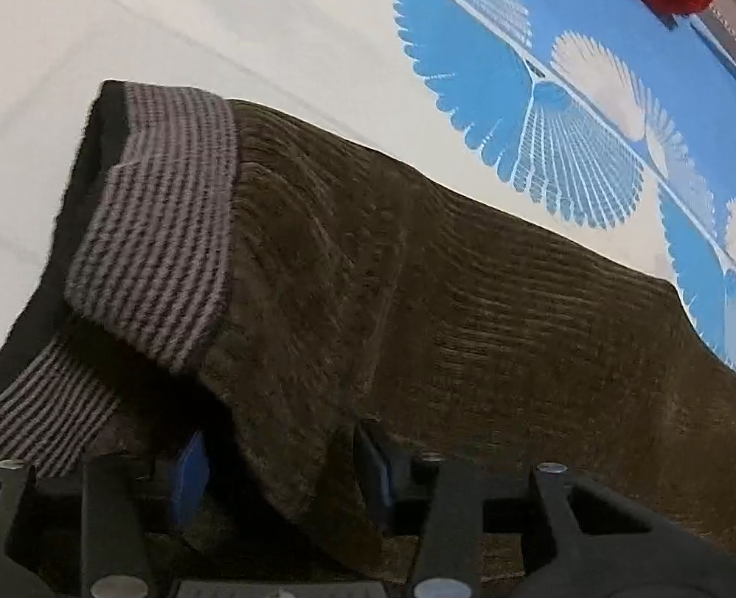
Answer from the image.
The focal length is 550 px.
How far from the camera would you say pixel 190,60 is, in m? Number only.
0.248
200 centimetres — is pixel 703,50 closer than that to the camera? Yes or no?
yes
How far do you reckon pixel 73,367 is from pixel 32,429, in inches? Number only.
0.7
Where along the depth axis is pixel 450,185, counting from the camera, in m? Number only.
0.311
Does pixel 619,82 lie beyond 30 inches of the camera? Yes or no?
no
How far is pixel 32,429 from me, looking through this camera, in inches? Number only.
3.8
